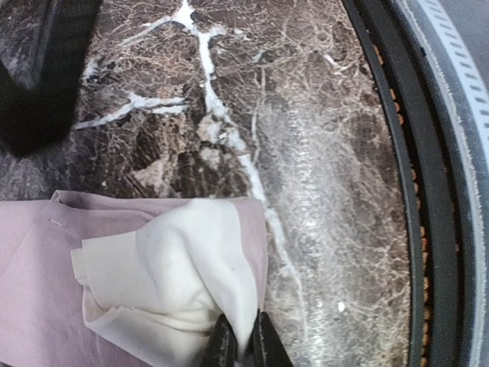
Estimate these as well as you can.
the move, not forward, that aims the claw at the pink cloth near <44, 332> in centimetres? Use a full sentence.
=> In the wrist camera view, aligning the jaws with the pink cloth near <44, 332> takes a move of 9.6 cm to the left and 1.4 cm down.
